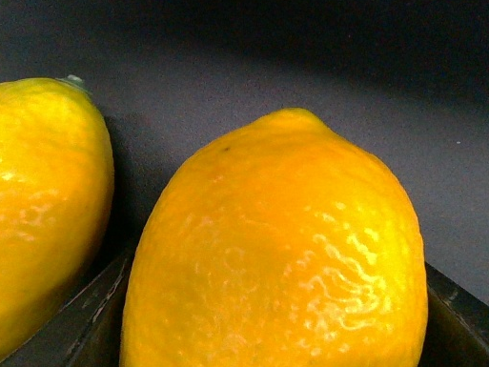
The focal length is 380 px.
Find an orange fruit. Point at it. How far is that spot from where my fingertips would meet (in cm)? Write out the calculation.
Where the fingertips would meet: pixel (260, 260), depth ≈ 10.0 cm
Orange fruit: pixel (278, 277), depth ≈ 6.0 cm
Ahead = object depth - fingertip depth = 6.0 - 10.0 = -4.0 cm
Right of the fingertips ≈ 0.0 cm
Down from the fingertips ≈ -0.6 cm
Straight-line distance = √(ahead² + right² + down²) = √((-4.0)² + 0.0² + (-0.6)²) = 4.0 cm
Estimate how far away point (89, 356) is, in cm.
6.8
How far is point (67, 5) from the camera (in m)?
0.127
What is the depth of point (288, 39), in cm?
12.7
